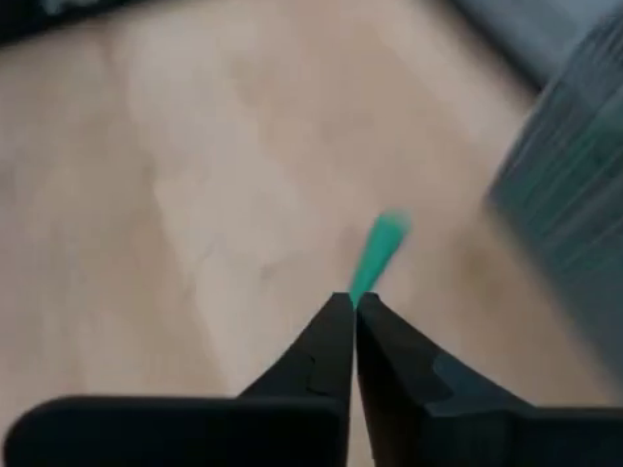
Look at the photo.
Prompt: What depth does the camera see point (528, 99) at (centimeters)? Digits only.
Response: 36.9

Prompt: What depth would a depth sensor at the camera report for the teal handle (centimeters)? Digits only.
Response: 29.9

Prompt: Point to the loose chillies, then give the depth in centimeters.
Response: not in the image

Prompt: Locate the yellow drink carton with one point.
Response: no yellow drink carton in this image

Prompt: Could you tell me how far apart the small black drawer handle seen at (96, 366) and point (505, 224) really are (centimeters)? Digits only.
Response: small black drawer handle not visible

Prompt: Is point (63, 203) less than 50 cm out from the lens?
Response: yes

